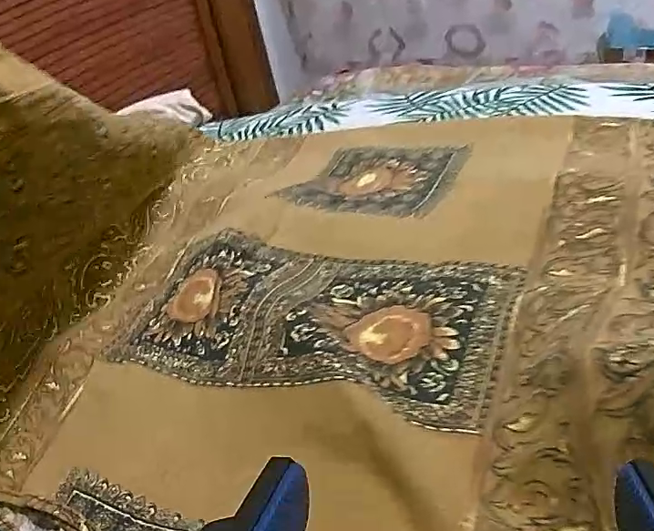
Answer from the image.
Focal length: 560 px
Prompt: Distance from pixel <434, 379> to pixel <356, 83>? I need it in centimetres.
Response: 134.9 cm

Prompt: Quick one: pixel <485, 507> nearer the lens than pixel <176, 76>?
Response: yes

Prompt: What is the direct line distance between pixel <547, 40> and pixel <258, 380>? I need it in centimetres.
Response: 203.6 cm

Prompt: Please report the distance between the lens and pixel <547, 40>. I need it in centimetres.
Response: 187.8 cm

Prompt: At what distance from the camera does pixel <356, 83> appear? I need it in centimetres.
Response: 144.8 cm

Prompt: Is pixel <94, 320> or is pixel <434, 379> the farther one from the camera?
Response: pixel <94, 320>

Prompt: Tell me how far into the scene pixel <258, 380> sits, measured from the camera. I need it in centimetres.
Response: 22.4 cm

